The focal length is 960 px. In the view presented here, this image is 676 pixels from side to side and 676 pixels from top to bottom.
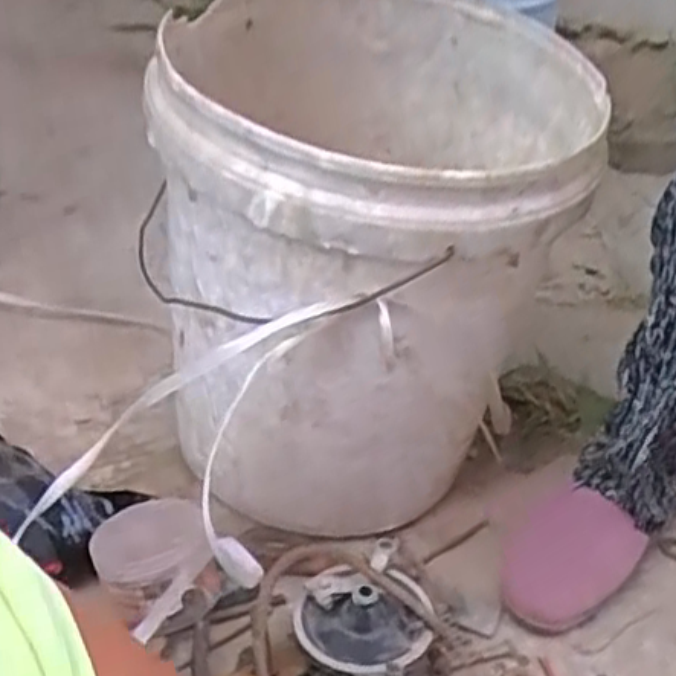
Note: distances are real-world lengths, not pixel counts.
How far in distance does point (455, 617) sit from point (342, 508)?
4.91 inches

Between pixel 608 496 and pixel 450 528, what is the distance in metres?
0.145

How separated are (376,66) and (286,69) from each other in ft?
0.256

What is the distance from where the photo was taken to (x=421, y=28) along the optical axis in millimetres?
825

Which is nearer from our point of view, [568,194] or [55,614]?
[55,614]

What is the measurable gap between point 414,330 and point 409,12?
322 mm

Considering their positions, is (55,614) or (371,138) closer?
(55,614)

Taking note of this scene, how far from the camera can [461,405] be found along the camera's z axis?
735 mm

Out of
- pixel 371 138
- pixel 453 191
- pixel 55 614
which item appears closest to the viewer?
pixel 55 614

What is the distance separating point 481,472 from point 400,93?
14.01 inches

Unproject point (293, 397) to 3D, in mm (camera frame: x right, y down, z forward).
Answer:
(-32, 43, 686)

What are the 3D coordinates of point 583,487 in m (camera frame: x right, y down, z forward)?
(0.207, 0.126, 0.800)

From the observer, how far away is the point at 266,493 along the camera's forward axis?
31.06 inches

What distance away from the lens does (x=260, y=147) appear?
23.17 inches

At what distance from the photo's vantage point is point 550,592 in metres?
0.754

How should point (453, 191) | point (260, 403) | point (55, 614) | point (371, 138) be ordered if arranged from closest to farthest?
point (55, 614), point (453, 191), point (260, 403), point (371, 138)

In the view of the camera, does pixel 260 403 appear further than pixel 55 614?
Yes

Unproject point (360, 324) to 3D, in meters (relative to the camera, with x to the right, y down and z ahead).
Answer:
(0.015, -0.009, 0.629)

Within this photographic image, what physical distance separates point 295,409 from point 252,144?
20.4cm

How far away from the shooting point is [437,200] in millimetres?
580

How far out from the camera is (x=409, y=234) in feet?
1.916

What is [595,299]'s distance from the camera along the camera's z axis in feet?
3.916

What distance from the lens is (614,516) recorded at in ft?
2.544
